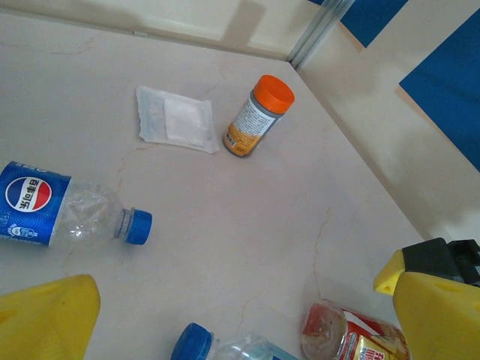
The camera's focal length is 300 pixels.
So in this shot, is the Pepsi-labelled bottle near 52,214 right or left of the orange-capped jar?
left
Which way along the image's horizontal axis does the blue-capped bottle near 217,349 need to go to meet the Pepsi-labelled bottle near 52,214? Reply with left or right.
left
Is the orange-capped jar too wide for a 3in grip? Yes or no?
no
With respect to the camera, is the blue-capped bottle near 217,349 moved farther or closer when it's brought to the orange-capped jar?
farther
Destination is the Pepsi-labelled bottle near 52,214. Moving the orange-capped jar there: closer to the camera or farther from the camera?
closer
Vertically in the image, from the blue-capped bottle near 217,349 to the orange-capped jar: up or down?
up
